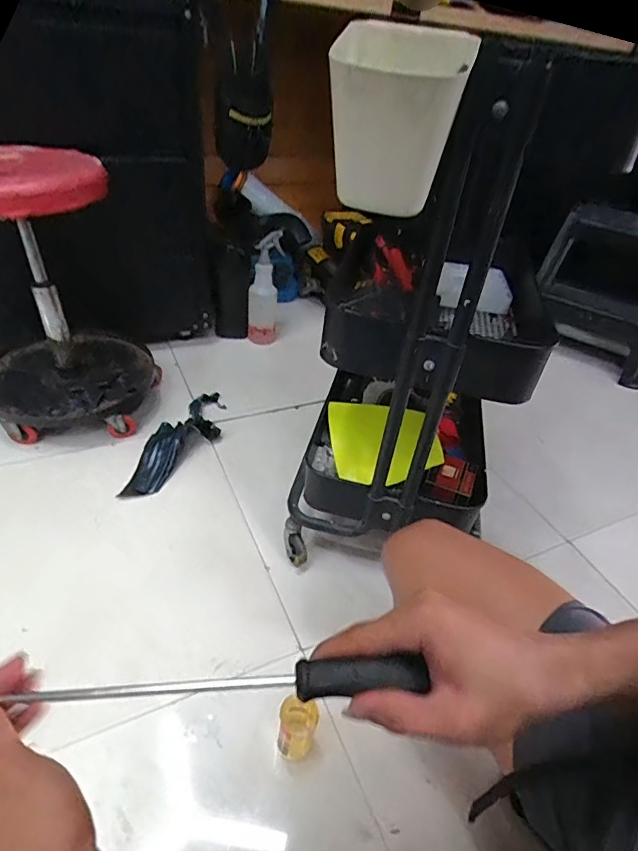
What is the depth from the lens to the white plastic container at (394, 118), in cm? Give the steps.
Edges: (404, 24), (404, 218)
Physical size parallel to the image plane: about 18.4 cm
Apparent size = 218 - 24 = 194 px
Focal length: about 490 px
Distance = focal length * physical size / apparent size = 490 * 18.4 / 194 = 46.5 cm
